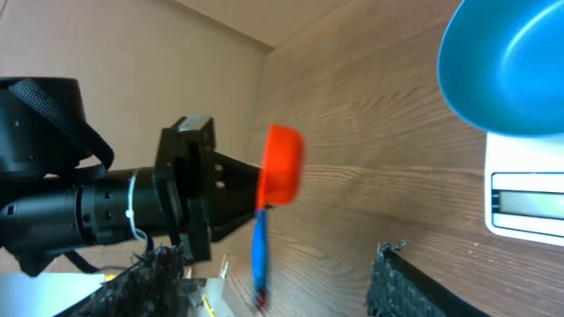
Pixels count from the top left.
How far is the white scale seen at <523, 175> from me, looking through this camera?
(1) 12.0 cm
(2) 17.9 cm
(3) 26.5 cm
3
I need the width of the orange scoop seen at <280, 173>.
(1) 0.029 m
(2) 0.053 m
1
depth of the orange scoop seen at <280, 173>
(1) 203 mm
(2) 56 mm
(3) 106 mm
1
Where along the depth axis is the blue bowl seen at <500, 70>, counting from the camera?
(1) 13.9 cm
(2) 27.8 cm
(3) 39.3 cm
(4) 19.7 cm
2
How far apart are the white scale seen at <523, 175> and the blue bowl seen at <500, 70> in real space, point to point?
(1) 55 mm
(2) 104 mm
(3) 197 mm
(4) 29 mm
2
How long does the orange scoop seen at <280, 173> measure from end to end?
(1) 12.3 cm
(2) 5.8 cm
2
